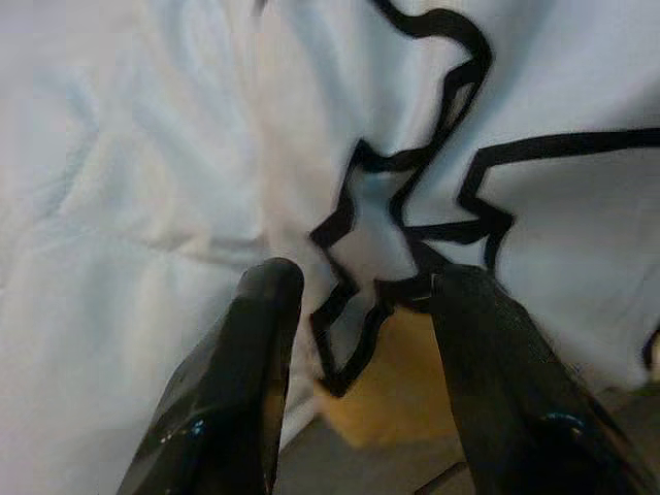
Where along the depth axis is the spot at pixel (373, 331), counting from the camera in millimeters? Tell me briefly.
That's 118 millimetres.
distance from camera to the spot at pixel (459, 254) in millimeters? Tell me briefly.
I'd estimate 111 millimetres.
From where this photo was taken, how far away is the spot at pixel (359, 387) in millimeters? Tell me briefly.
Depth: 125 millimetres.
Please tell me the depth of the spot at pixel (536, 359) as seen from the camera. Answer in millimeters. Tell me briefly.
Maybe 65 millimetres.
In this photo, does the spot at pixel (460, 246) lie less than 70 millimetres from the point the shot was taken from? (yes/no)
no
Tell me the distance from the camera to the spot at pixel (463, 121). Answer in millimeters. Tell me briefly.
Its depth is about 104 millimetres.
depth from camera for the spot at pixel (411, 193)
Answer in millimeters. Tell me briefly.
The depth is 111 millimetres.
